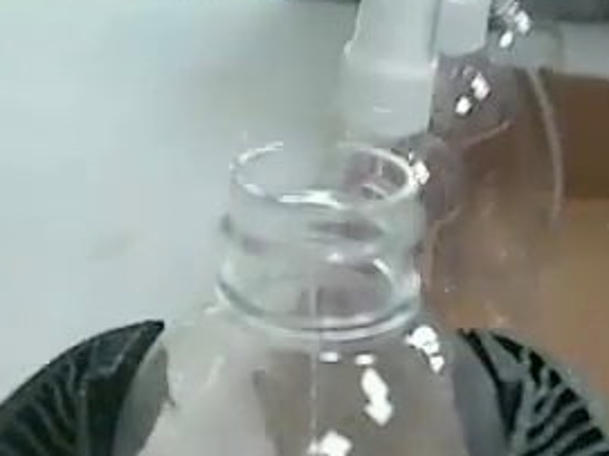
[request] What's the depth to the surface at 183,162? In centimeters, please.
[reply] 44.9 centimeters.
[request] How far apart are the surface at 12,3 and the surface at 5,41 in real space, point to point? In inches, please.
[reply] 2.2 inches.
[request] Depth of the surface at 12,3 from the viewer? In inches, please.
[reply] 24.7 inches.
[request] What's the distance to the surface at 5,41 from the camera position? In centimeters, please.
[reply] 58.4 centimeters.
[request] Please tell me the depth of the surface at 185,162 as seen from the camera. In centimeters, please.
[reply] 44.9 centimeters.
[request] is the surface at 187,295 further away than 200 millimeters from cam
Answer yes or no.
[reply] Yes.
